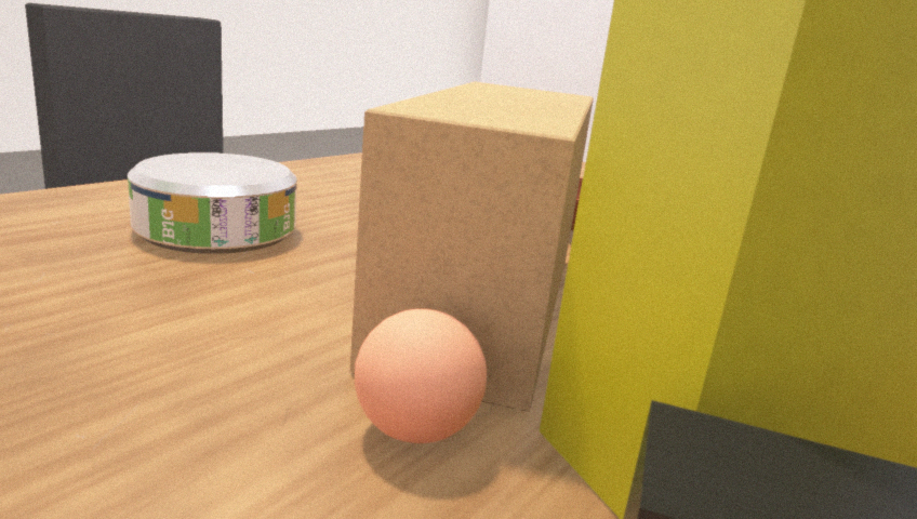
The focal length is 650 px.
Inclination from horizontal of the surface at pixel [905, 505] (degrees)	0
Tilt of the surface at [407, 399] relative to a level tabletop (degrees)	79
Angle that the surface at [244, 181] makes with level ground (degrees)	1
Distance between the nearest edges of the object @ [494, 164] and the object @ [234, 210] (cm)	8.3
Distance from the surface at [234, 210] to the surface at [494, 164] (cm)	17.3
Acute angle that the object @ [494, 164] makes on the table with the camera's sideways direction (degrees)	77
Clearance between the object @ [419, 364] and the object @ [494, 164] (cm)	0.4
